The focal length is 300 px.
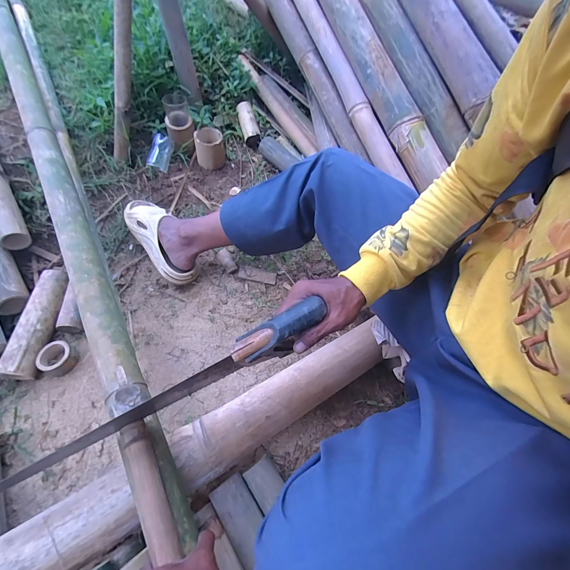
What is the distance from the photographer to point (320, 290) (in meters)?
0.364

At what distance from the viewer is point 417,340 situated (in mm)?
449

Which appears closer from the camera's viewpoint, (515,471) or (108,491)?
(515,471)

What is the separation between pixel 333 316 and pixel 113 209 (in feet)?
2.530

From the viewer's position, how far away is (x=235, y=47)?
1.000 m

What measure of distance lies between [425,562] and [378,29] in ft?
3.096

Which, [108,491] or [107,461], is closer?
[108,491]

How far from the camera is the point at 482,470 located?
0.200 m

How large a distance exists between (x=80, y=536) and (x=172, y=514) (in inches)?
5.18

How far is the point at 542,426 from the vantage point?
0.854 ft

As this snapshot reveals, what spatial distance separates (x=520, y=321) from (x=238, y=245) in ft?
1.695

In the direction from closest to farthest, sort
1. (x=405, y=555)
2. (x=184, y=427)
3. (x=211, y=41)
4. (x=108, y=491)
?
(x=405, y=555)
(x=108, y=491)
(x=184, y=427)
(x=211, y=41)

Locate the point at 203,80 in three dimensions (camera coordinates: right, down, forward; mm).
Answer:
(-253, -634, 918)

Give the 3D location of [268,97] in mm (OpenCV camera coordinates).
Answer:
(-52, -603, 950)

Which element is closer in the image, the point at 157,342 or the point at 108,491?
the point at 108,491

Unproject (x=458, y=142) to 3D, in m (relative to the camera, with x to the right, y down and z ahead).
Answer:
(0.395, -0.326, 0.674)

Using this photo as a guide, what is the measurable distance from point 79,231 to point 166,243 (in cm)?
17.1

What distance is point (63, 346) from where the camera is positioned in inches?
24.31

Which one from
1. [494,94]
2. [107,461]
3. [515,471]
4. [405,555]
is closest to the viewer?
[405,555]

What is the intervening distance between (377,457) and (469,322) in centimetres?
19.8

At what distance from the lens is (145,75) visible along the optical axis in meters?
0.843

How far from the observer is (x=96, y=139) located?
2.842ft

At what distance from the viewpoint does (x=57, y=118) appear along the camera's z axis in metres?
0.793
